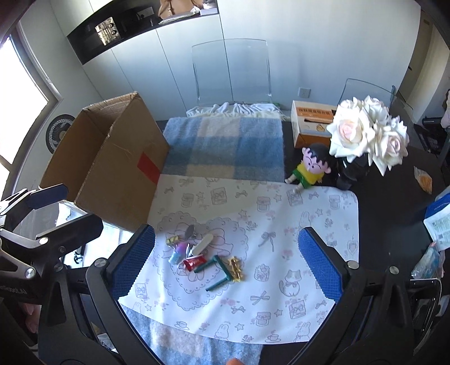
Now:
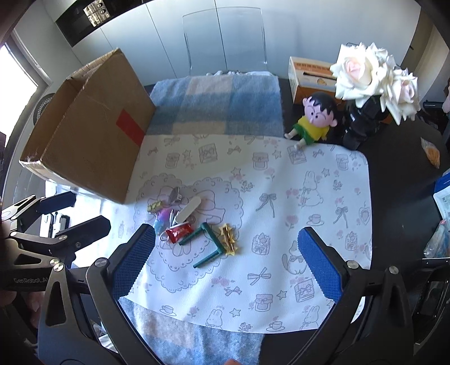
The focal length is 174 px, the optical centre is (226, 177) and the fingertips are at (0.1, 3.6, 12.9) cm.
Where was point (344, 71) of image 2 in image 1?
[338, 132]
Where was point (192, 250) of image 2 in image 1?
[205, 276]
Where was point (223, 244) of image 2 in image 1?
[231, 273]
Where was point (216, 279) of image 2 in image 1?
[224, 300]
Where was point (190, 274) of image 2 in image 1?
[203, 296]
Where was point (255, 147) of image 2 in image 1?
[259, 191]
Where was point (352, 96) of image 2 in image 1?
[343, 154]
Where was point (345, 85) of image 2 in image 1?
[338, 144]
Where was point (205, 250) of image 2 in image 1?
[216, 277]
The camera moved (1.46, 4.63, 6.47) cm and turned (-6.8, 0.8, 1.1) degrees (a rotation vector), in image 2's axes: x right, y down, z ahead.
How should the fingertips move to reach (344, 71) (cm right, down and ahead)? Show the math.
In image 1: (338, 132)
Lens distortion: too large to triangulate
Estimated depth ≈ 17.3 cm
Right of the camera ≈ 17.3 cm
Down from the camera ≈ -15.6 cm
Offset = (right, down, depth) − fingertips = (17.3, -15.6, 17.3) − (0.1, 3.6, 12.9) = (17.2, -19.2, 4.4) cm
Between the fingers? no
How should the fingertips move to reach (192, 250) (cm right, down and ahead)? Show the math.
In image 1: (205, 276)
Lens distortion: large, but it has little effect on this depth
With the camera's turn undone = (205, 276) rotated by (6.8, -0.8, -1.1) degrees = (205, 251)
Disparity in x = 205 − 192 = 13 px
Pixels from centre = 205 − 226 = -21 px
Depth = (focal length × move right − pixels from centre × move ahead) ÷ disparity = (174 × 1.46 − (-21) × 6.47) ÷ 13 = (254.04 − (-135.87)) ÷ 13 = 389.91 ÷ 13 = 30.0 cm
Right of the camera ≈ -6.3 cm
Down from the camera ≈ 13.6 cm
Offset = (right, down, depth) − fingertips = (-6.3, 13.6, 30.0) − (0.1, 3.6, 12.9) = (-6.4, 10.0, 17.1) cm
Between the fingers? no
